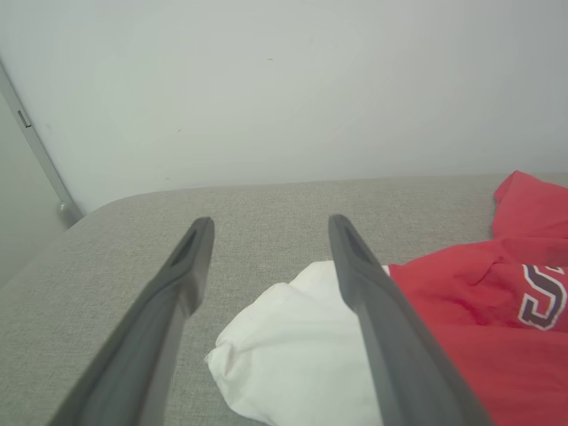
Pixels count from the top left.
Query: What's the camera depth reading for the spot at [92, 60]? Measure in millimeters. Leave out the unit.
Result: 542
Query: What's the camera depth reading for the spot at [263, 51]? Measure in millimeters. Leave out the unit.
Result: 511
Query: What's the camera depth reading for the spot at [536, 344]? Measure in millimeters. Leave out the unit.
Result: 165
